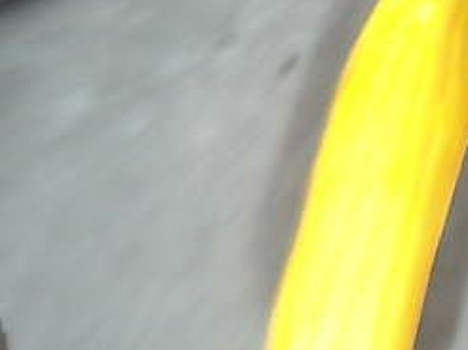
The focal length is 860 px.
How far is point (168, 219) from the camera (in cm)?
28.1
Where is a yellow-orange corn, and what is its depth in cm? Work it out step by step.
Pixel: (387, 166)
Endpoints: (310, 183), (445, 218)
Size in the image = √((445 − 310)² + (218 − 183)²) = 139 px
Actual size ≈ 3.9 cm
Depth = focal length × actual size ÷ size in the image = 860 × 3.9 ÷ 139 = 24.1 cm
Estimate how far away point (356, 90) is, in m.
0.238
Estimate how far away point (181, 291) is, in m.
0.278
